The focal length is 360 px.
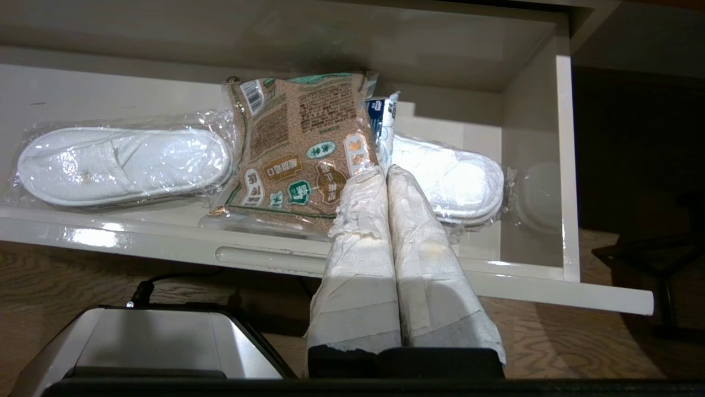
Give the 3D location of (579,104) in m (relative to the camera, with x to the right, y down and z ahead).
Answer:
(0.639, -0.270, 0.976)

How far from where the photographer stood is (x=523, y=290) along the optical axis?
272mm

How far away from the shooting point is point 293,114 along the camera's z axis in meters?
0.445

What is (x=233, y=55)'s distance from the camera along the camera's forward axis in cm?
51.8

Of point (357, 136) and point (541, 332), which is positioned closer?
point (357, 136)

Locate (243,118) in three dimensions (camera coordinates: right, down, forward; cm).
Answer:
(-15.9, -12.0, 51.7)

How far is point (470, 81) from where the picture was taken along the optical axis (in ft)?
1.682

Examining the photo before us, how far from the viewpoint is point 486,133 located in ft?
1.690

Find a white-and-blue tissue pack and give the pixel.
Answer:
(385, 118)

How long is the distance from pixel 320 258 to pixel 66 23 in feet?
1.694

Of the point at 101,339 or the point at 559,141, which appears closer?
the point at 559,141

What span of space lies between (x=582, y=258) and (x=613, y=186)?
0.219 meters

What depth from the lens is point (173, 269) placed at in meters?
0.867

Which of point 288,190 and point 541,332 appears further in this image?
point 541,332

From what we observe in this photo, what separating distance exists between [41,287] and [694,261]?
1.626m

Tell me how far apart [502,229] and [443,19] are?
0.902ft

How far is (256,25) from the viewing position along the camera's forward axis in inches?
17.57

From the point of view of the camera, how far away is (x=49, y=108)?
20.69 inches
